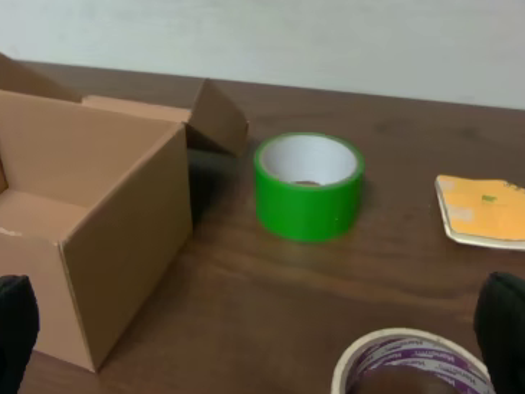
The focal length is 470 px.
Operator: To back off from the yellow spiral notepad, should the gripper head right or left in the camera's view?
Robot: left
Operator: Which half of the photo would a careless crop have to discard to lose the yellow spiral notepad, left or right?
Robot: right
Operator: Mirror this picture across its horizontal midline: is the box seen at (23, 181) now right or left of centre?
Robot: left
